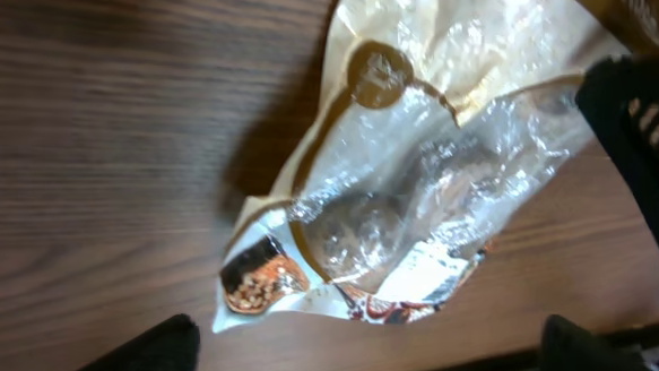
| in-plane offset from the gripper's centerline to the packet | right by 0.032 m, then up by 0.038 m |
| tool tip to the packet along axis | 0.061 m |
